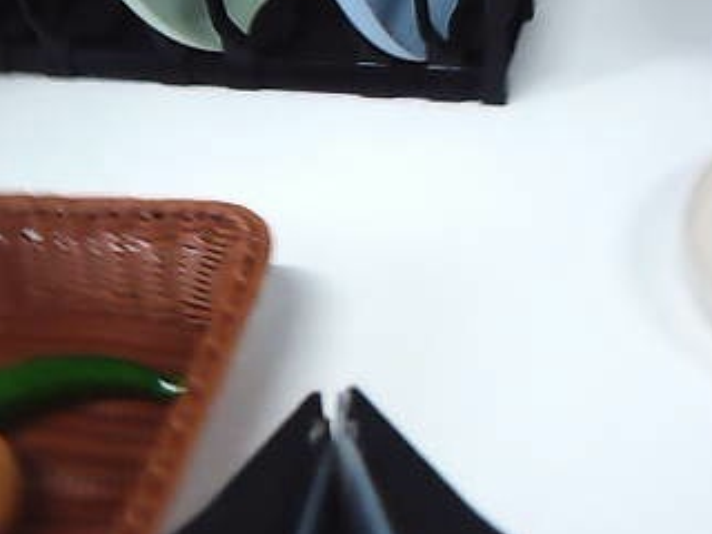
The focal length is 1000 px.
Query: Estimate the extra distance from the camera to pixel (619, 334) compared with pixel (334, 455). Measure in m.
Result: From the camera, pixel (619, 334) is more distant than pixel (334, 455) by 0.361 m.
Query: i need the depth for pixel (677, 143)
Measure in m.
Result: Looking through the camera, pixel (677, 143) is about 0.573 m away.
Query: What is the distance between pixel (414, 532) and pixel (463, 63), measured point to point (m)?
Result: The distance of pixel (414, 532) from pixel (463, 63) is about 0.550 m.
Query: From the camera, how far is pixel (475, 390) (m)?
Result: The distance from the camera to pixel (475, 390) is 0.456 m.
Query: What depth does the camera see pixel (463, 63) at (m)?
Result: Pixel (463, 63) appears at a camera distance of 0.618 m.
